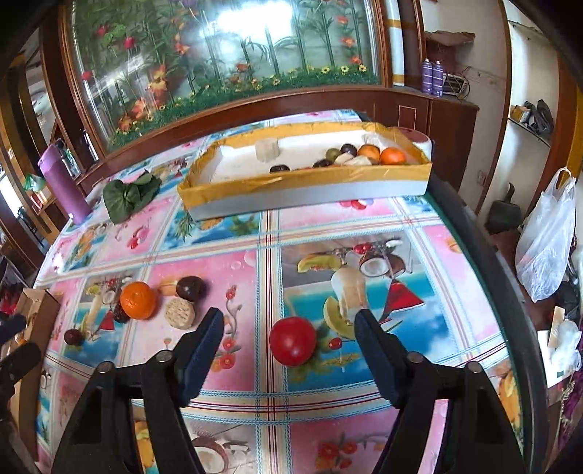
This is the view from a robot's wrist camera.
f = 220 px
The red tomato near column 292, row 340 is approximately 3 centimetres in width.
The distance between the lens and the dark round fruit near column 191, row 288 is 17 centimetres.
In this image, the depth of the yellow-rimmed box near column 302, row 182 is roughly 22 centimetres.
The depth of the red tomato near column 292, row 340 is 13 centimetres.
